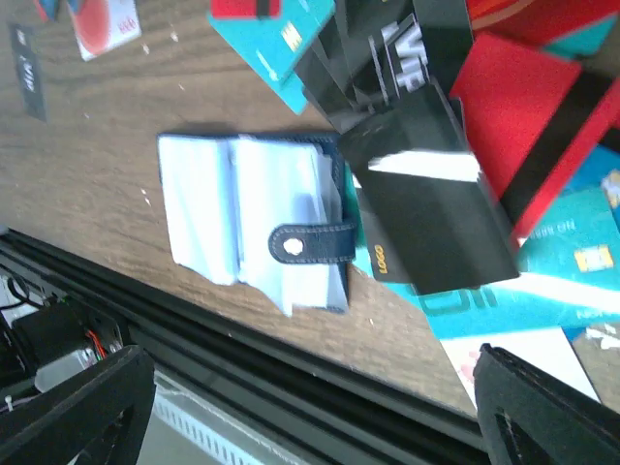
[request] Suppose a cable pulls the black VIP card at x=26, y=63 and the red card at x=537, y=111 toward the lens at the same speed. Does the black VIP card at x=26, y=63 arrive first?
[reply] No.
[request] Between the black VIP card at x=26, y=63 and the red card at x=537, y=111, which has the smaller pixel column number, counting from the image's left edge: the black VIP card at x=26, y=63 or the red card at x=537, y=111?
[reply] The black VIP card.
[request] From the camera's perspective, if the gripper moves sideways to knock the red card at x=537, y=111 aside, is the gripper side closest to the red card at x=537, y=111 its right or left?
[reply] Right.
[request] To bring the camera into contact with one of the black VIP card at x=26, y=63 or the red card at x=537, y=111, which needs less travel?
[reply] The red card.
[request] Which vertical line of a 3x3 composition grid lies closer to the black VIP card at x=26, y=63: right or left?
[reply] Left.
